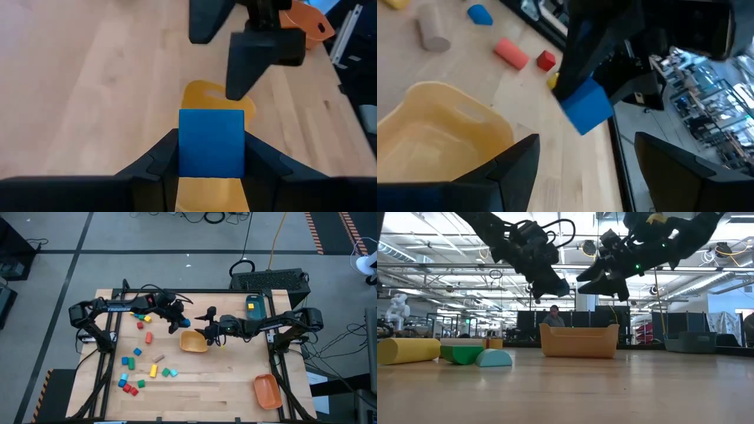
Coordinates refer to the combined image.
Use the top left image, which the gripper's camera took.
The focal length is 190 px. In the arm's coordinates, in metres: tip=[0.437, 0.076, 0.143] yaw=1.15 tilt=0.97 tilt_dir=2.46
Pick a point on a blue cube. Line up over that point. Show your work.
Blue cube: at (210, 143)
Going straight down, the gripper lands at: (207, 141)
Error right in the picture ≈ -0.008 m
Error up in the picture ≈ -0.011 m
Picture right, in the arm's axes = (cos(yaw), sin(yaw)) = (cos(1.15), sin(1.15)) = (0.408, 0.913)
Picture up, in the arm's axes = (-sin(yaw), cos(yaw)) = (-0.913, 0.408)
Move = error right · picture right + error up · picture up = -0.008 · (0.408, 0.913) + (-0.011) · (-0.913, 0.408) = (0.007, -0.012) m
New position = tip + move = (0.437, 0.076) + (0.007, -0.012) = (0.444, 0.064) m
Length of the move = √(0.007² + (-0.012)²) = 0.014 m
Already lined up (within 0.02 m)? 0.014 < 0.02, so yes
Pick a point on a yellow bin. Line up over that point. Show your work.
Yellow bin: at (217, 99)
Going straight down, the gripper lands at: (207, 141)
Error right in the picture ≈ 0.066 m
Error up in the picture ≈ 0.114 m
Picture right, in the arm's axes = (cos(yaw), sin(yaw)) = (cos(1.15), sin(1.15)) = (0.408, 0.913)
Picture up, in the arm's axes = (-sin(yaw), cos(yaw)) = (-0.913, 0.408)
Move = error right · picture right + error up · picture up = 0.066 · (0.408, 0.913) + 0.114 · (-0.913, 0.408) = (-0.077, 0.107) m
New position = tip + move = (0.437, 0.076) + (-0.077, 0.107) = (0.360, 0.183) m
Length of the move = √((-0.077)² + 0.107²) = 0.132 m
Already lined up (within 0.02 m)? 0.132 ≥ 0.02, so no
